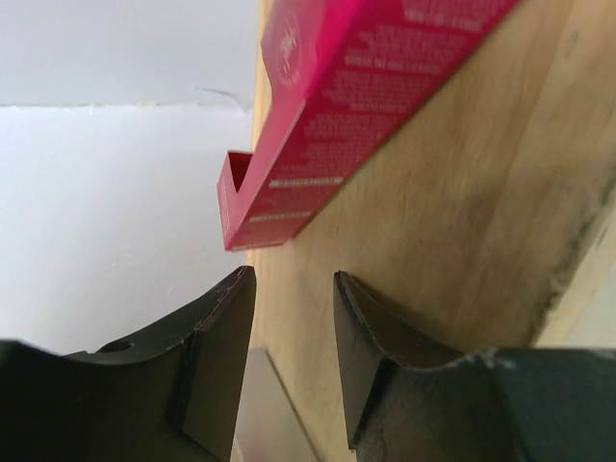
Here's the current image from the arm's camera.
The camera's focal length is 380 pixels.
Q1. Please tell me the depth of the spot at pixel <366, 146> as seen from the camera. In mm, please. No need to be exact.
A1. 118 millimeters

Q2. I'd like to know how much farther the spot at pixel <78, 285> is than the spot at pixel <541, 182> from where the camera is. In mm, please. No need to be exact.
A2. 334 millimeters

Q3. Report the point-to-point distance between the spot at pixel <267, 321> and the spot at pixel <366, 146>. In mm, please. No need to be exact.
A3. 164 millimeters

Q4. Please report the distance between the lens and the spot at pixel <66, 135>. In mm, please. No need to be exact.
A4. 444 millimeters

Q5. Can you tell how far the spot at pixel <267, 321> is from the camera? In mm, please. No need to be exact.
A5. 250 millimeters

